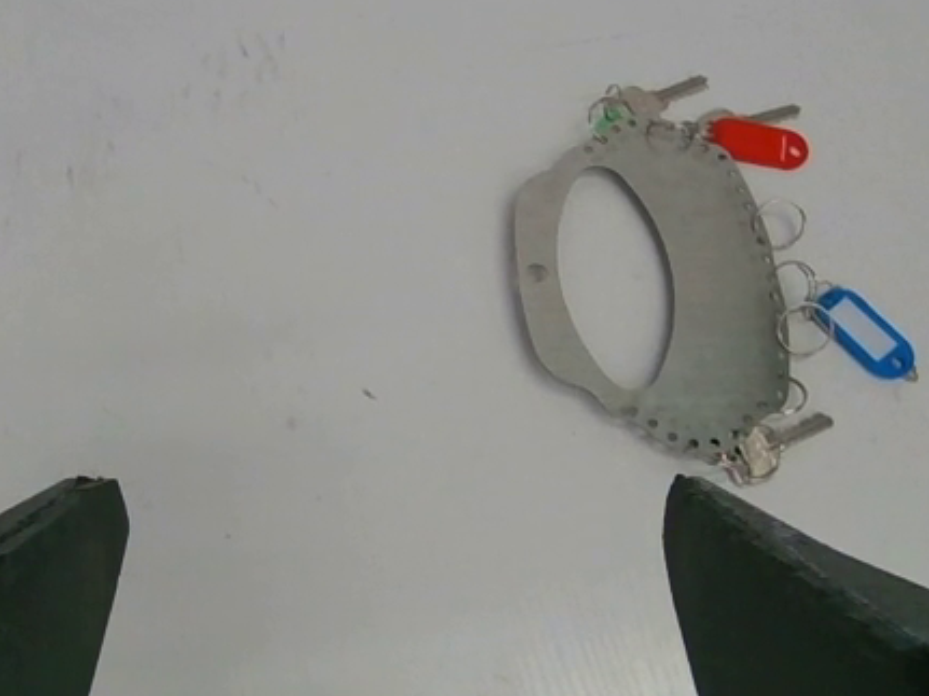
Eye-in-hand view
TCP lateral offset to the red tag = Right: 17.0 cm.
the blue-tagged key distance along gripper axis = 18.8 cm.
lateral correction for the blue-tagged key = Right: 19.4 cm.
